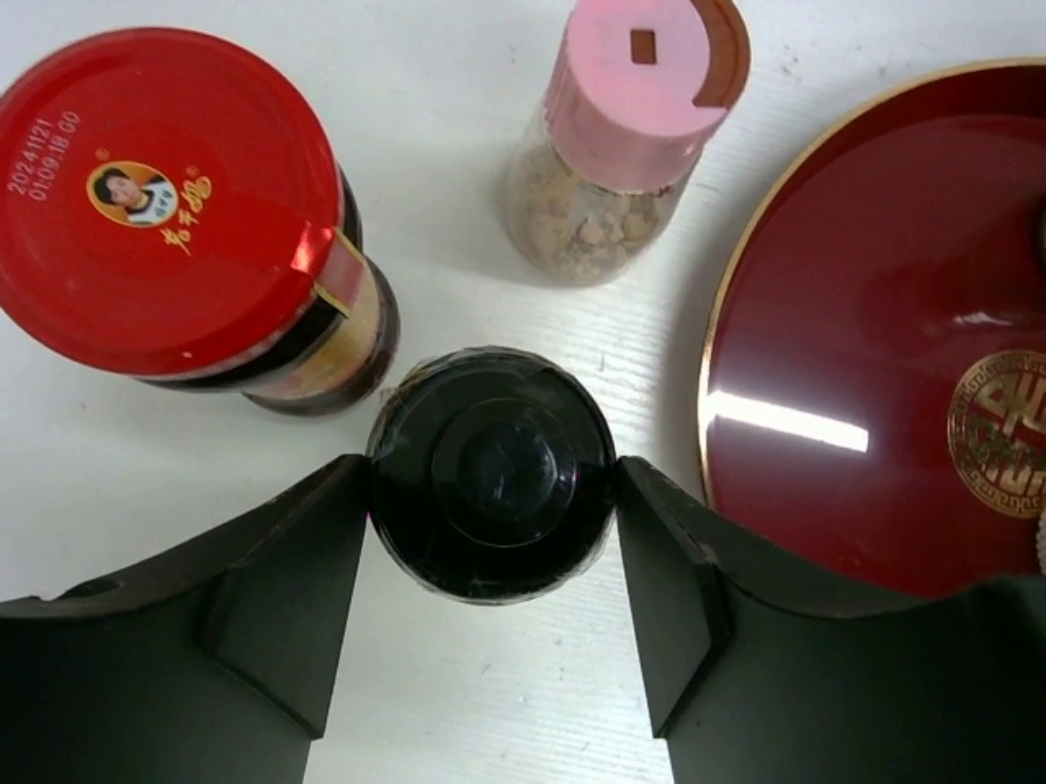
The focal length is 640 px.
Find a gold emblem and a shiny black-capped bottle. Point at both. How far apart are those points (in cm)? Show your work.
Gold emblem: at (997, 412), depth ≈ 26.5 cm
Shiny black-capped bottle: at (492, 448), depth ≈ 13.4 cm
Gap in the image plane ≈ 20.8 cm
Depth gap = 26.5 - 13.4 = 13.1 cm
Total distance = sqrt(gap in the image plane^2 + depth gap^2) = sqrt(20.8^2 + 13.1^2) = 24.6 cm
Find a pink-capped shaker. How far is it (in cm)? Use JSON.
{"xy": [651, 72], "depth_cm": 15.4}
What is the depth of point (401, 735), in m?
0.237
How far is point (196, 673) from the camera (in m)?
0.070
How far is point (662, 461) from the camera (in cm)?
25.5
